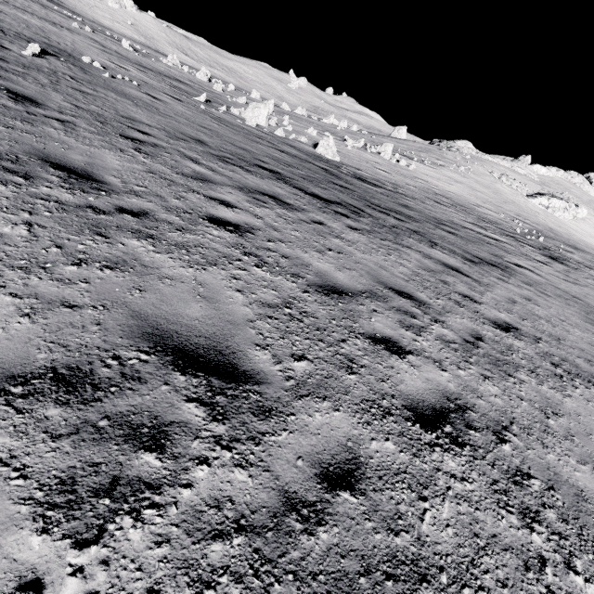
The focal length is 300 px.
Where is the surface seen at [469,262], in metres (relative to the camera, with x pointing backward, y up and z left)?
(-10.15, 1.19, -5.88)

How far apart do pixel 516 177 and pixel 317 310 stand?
219 ft

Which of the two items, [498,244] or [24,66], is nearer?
[24,66]

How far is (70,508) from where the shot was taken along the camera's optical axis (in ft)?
4.86

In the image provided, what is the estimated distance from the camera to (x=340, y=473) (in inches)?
85.2

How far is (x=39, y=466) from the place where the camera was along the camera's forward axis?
1.57 meters

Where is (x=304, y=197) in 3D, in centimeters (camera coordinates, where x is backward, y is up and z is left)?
(-876, 294, -23)

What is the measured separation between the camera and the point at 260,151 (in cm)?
1228

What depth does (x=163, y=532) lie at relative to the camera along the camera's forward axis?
5.05 ft

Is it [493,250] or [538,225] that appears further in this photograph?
[538,225]

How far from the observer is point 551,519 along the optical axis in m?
2.55

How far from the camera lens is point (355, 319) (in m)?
4.05

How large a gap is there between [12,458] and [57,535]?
484mm

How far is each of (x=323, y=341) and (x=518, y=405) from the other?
9.04ft

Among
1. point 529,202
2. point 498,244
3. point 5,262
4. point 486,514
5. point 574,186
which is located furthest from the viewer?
point 574,186

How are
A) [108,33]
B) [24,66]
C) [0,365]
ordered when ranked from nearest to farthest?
[0,365]
[24,66]
[108,33]

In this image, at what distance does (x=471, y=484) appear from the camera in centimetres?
253

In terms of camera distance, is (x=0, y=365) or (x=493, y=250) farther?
(x=493, y=250)

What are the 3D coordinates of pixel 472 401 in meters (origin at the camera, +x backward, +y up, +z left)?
(-3.53, -1.24, -2.09)

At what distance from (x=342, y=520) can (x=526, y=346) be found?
18.3 feet

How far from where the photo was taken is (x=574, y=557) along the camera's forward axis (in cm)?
233

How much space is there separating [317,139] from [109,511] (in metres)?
29.8

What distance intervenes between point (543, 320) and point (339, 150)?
22566mm
